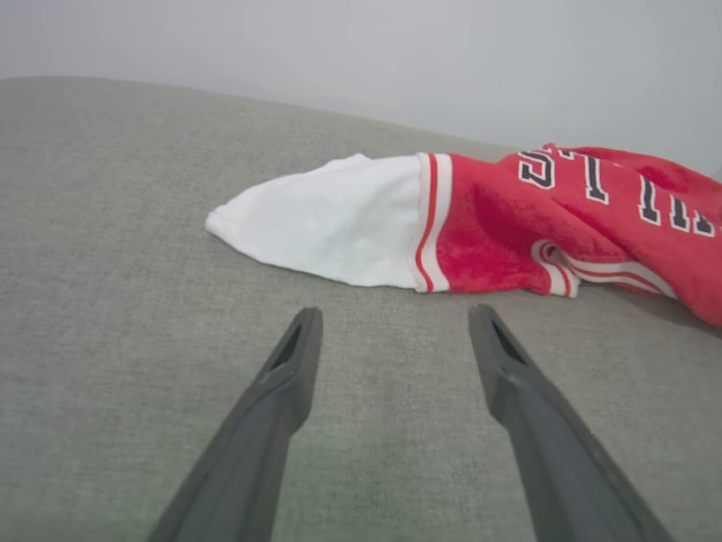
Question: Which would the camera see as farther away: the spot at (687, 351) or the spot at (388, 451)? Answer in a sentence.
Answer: The spot at (687, 351) is the farther one.

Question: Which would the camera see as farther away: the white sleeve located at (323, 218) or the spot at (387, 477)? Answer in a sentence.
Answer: The white sleeve located at (323, 218) is the farther one.

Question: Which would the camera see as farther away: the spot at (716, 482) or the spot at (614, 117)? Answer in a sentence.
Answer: The spot at (614, 117) is the farther one.

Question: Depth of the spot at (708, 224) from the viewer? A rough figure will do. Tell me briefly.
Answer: Close to 8 inches.

